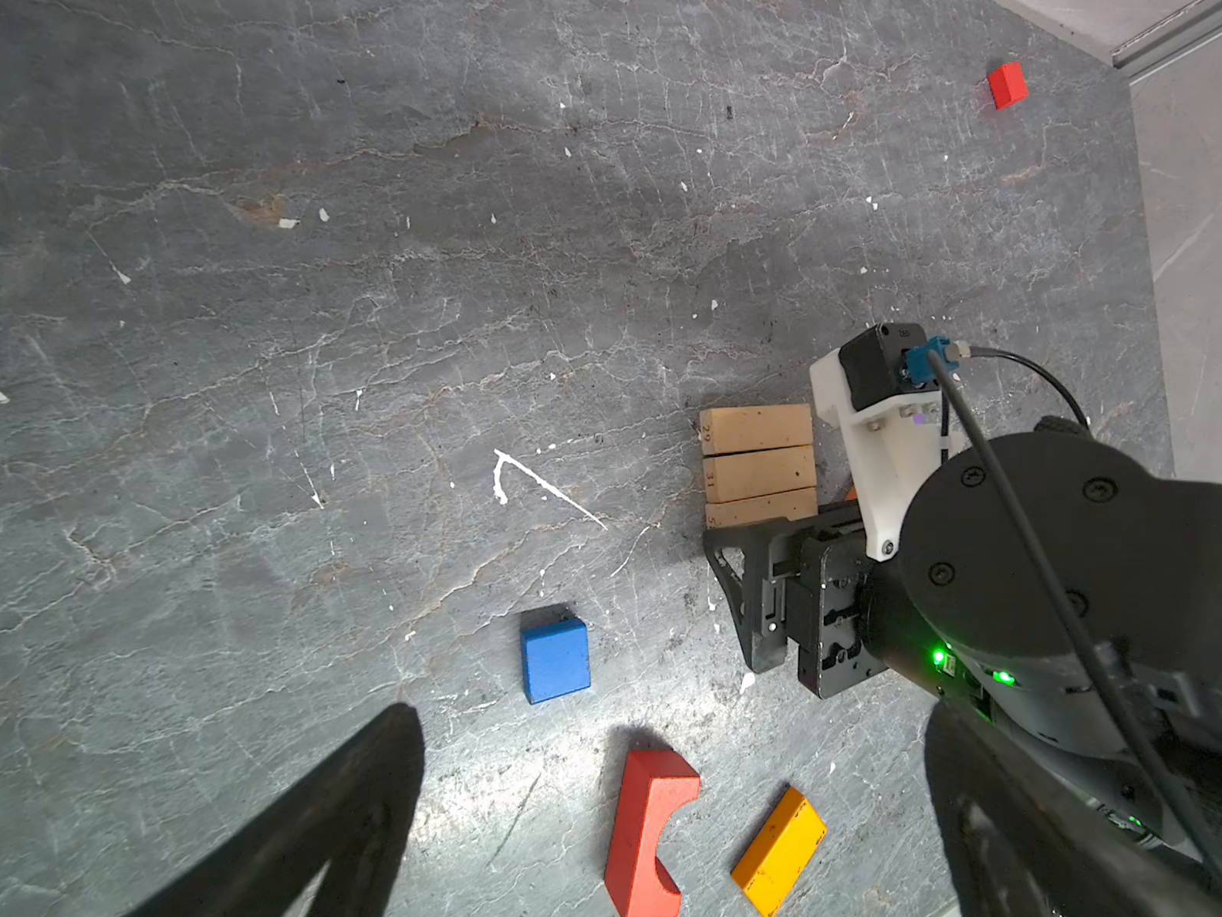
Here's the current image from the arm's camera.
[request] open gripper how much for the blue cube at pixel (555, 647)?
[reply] 1.2 in
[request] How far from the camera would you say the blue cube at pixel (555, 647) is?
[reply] 9.9 in
